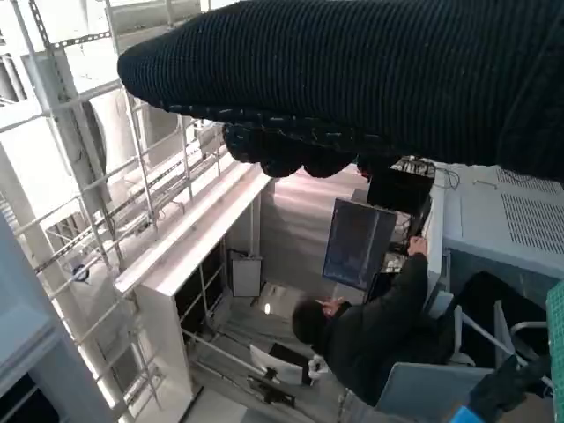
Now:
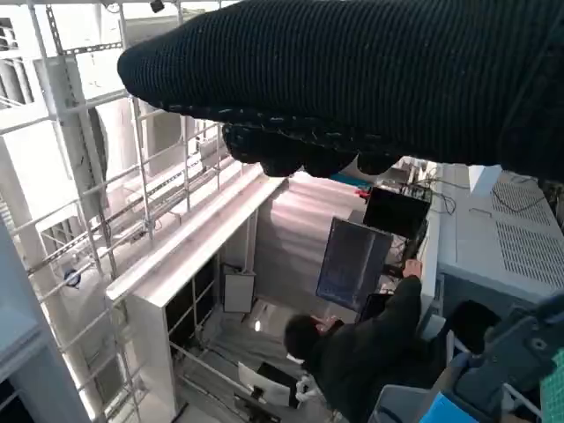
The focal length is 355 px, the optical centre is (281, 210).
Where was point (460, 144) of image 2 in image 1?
on the gripper
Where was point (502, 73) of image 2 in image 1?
on the gripper
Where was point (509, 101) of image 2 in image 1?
on the gripper
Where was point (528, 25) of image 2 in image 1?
on the gripper
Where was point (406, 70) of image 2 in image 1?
on the gripper
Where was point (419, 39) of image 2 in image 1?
on the gripper
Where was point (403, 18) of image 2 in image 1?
on the gripper
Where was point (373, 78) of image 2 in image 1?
on the gripper
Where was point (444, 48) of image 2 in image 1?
on the gripper
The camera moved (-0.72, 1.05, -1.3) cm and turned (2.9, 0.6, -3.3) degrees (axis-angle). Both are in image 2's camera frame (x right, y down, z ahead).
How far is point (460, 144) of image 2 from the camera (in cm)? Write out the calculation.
Same point in image 1: it moves with the camera, so can't triangulate
Estimated depth ≈ 5.8 cm
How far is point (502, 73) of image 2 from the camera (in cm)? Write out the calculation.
Same point in image 1: it moves with the camera, so can't triangulate
Estimated depth ≈ 5.1 cm
